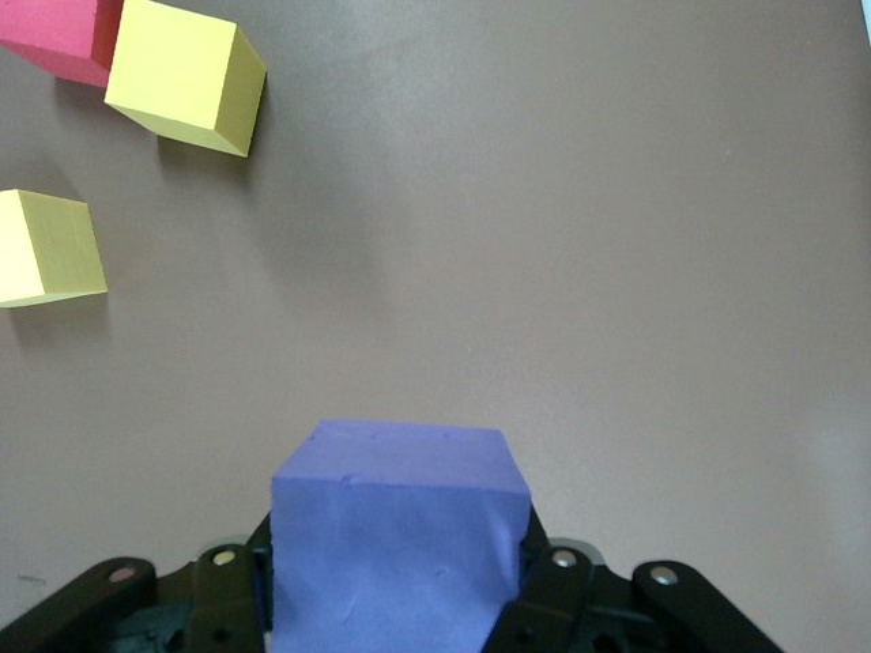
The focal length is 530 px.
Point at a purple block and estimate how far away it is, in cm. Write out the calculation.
Position in the image: (400, 520)
Edges: (272, 536), (523, 536)
Size in pixels = 523 − 272 = 251 px
Physical size ≈ 5.7 cm
Depth = focal length × physical size / size in pixels = 530 × 5.7 / 251 = 12.0 cm
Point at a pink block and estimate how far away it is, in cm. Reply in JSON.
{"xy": [64, 37], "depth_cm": 29.0}
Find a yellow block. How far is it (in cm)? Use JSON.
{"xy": [49, 257], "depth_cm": 31.1}
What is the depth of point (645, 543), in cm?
39.6
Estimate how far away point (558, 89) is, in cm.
36.2
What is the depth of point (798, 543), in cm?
40.1
